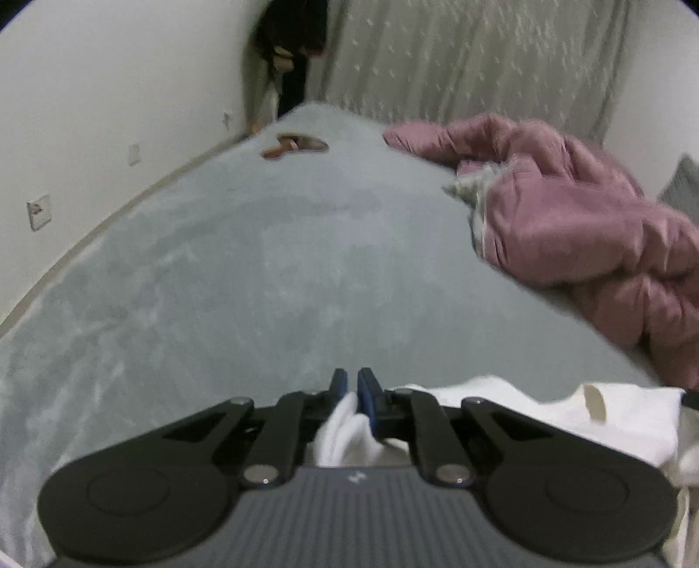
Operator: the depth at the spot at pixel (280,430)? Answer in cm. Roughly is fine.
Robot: Depth: 7 centimeters.
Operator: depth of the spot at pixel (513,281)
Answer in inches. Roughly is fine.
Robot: I'd say 17 inches.
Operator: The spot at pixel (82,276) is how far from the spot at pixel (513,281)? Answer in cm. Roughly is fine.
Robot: I'd say 53 centimeters.
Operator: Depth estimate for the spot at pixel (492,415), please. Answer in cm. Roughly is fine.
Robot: Looks like 8 centimeters.
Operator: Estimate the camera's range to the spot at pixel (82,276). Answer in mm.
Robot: It's 218 millimeters away.
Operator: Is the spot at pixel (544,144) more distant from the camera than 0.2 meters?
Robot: yes
